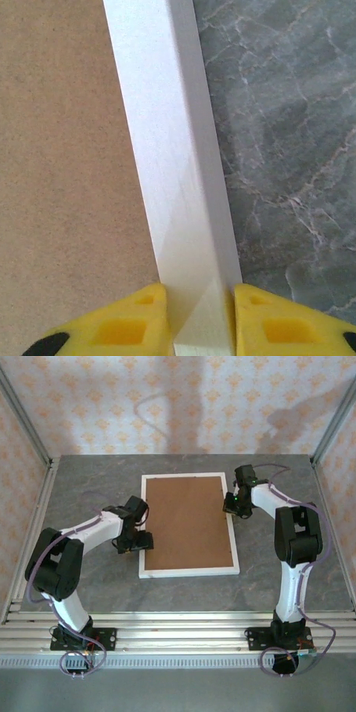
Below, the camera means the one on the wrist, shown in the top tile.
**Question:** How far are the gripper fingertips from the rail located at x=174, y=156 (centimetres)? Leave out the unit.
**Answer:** 4.5

